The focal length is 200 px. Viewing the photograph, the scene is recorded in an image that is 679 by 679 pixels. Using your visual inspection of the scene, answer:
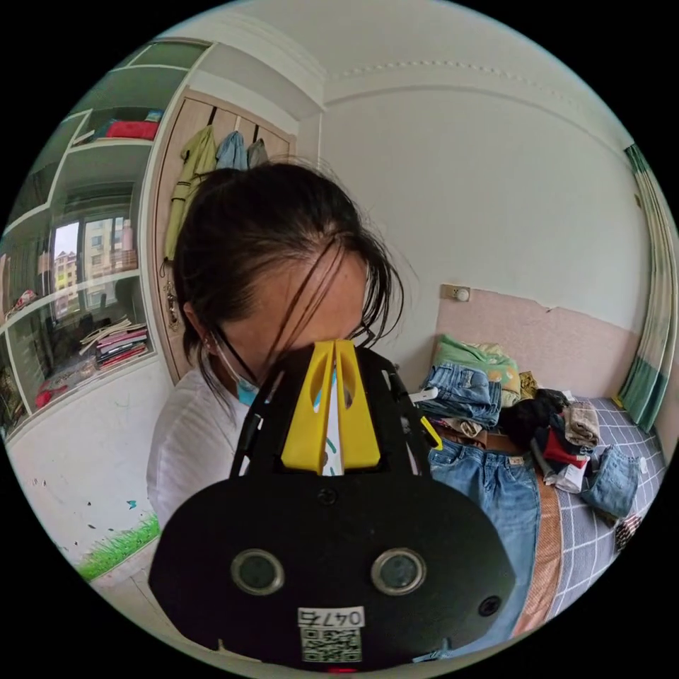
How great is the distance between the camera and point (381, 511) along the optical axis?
41mm

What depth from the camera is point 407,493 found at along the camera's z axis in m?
0.044

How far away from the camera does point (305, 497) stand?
44 mm

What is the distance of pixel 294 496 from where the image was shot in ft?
0.144

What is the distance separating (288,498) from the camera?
0.043 m

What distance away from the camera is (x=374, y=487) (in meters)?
0.046

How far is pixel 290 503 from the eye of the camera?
42 millimetres

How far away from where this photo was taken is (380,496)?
4.4 cm
